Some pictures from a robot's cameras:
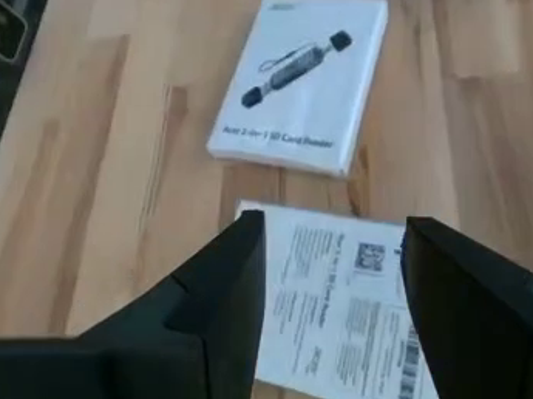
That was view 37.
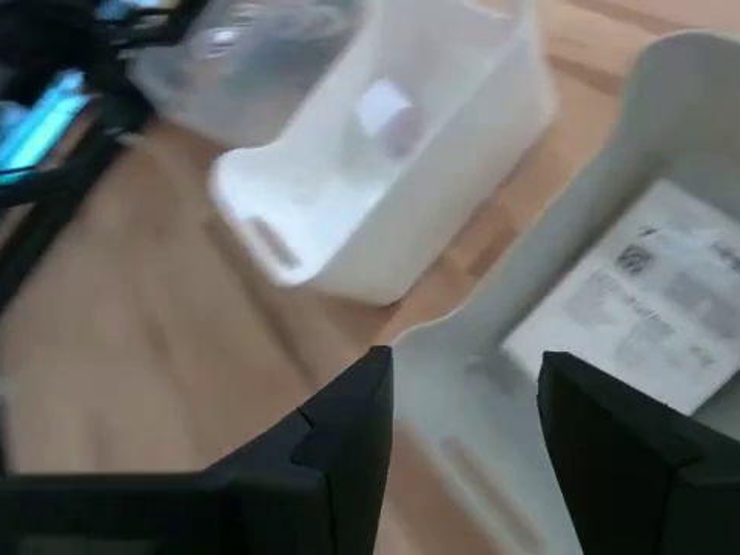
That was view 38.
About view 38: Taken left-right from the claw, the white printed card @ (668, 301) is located 10 centimetres to the right.
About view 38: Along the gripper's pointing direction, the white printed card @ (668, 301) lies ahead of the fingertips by 12 centimetres.
